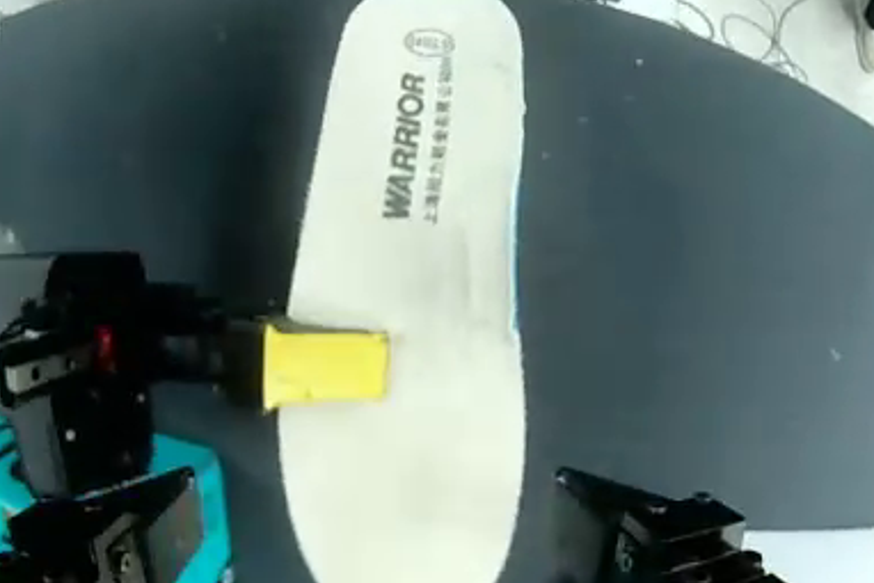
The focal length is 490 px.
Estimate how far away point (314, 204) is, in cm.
15.4
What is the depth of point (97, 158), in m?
0.348
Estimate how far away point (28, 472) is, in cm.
15.1
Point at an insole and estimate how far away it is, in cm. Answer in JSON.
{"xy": [401, 485], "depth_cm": 15.6}
